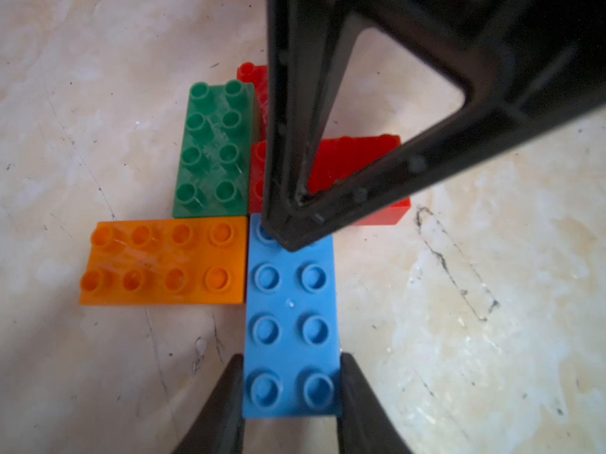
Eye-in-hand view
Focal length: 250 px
### Would you say the green brick at (213, 150) or the blue brick at (291, 307) is farther from the camera? Answer in a sentence.
Comparing how far the green brick at (213, 150) and the blue brick at (291, 307) are from the camera, the farther is the green brick.

### Could you estimate how far the orange brick at (162, 263) is from the camera? Answer in a sentence.
The distance from the camera to the orange brick at (162, 263) is 9.3cm.

### From where this photo was taken, how far away is the spot at pixel (293, 406)? Answer in a sentence.
From the viewpoint of this photo, the spot at pixel (293, 406) is 7.8cm away.

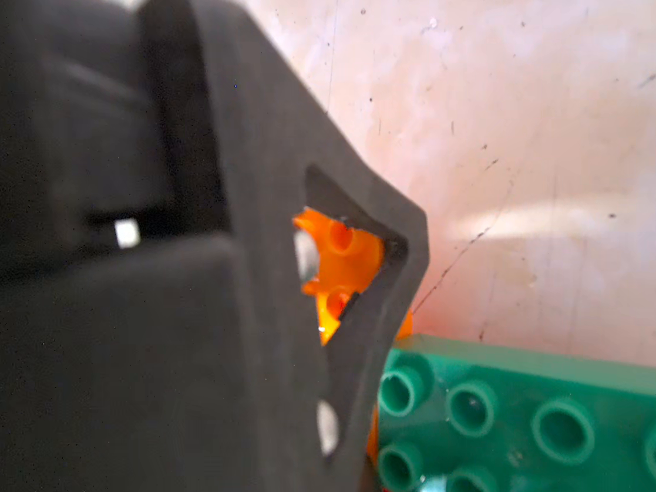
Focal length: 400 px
### Would you say the green brick at (565, 448) or the spot at pixel (617, 20) is farther from the camera? Answer in a sentence.
Comparing how far the green brick at (565, 448) and the spot at pixel (617, 20) are from the camera, the farther is the spot at pixel (617, 20).

### Could you estimate how far the spot at pixel (538, 340) is from the camera? Answer in a sentence.
The distance from the camera to the spot at pixel (538, 340) is 10.7cm.

### From where this photo was taken, how far away is the spot at pixel (474, 234)? Answer in a sentence.
From the viewpoint of this photo, the spot at pixel (474, 234) is 11.8cm away.

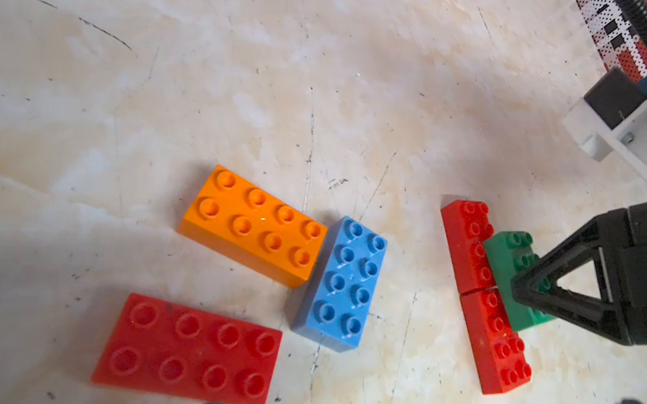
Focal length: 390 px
### Could you estimate how far the orange brick at (253, 225) is from the camera? Answer in a sentence.
The distance from the camera to the orange brick at (253, 225) is 20.7cm.

### From where this photo was taken, how far away is the spot at pixel (579, 344)? Answer in a sentence.
From the viewpoint of this photo, the spot at pixel (579, 344) is 30.9cm away.

